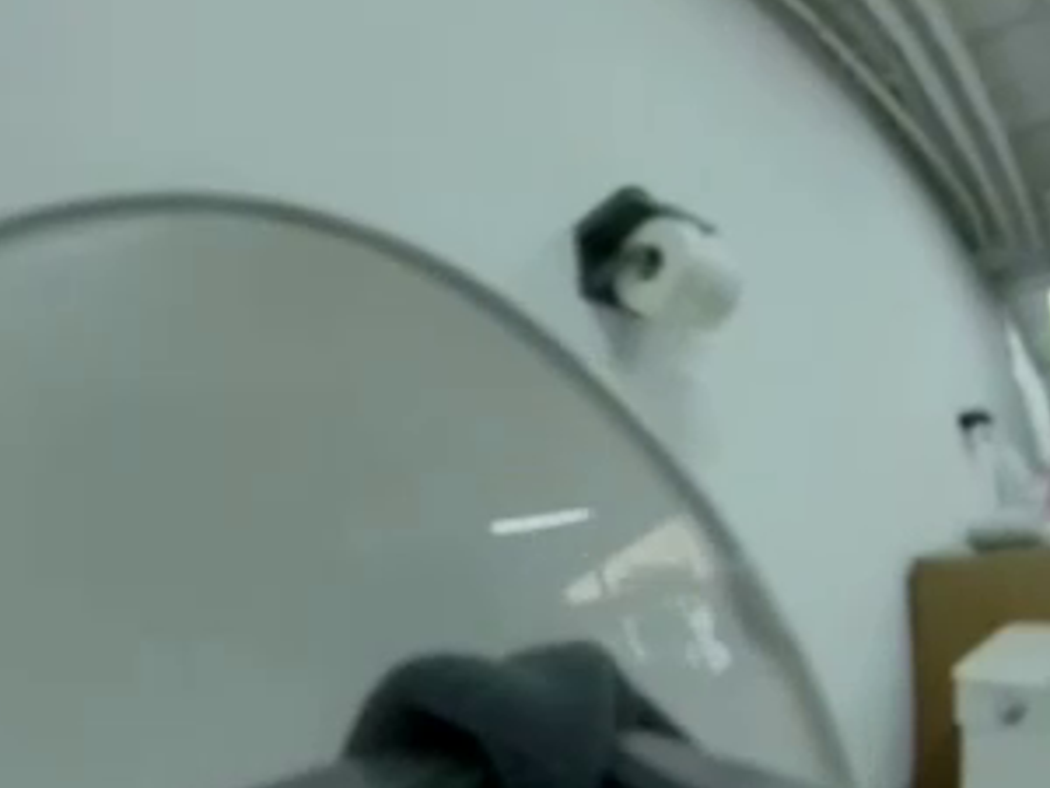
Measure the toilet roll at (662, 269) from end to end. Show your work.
Actual size ≈ 12.8 cm
Edges: (619, 263), (741, 280)
Apparent size = √((741 - 619)² + (280 - 263)²) = 123 px
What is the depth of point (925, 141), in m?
1.906
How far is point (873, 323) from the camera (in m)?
1.130
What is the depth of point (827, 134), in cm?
131.2
